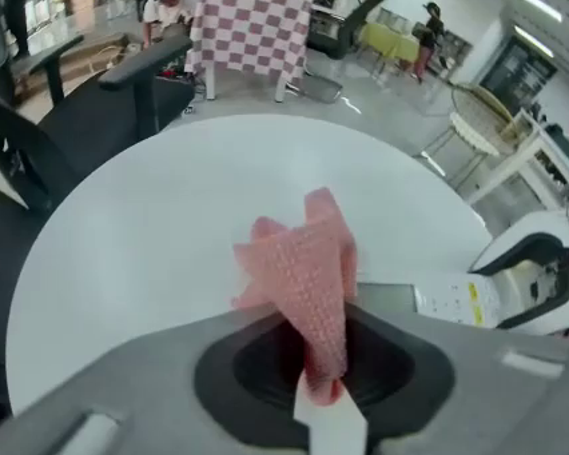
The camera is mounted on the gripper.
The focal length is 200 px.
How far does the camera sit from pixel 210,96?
1.235 meters
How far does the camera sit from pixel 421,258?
0.161 meters
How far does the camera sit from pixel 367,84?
1.969 meters
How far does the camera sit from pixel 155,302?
0.119 meters
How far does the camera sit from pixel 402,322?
0.071 meters
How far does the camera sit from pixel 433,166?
1.437 meters
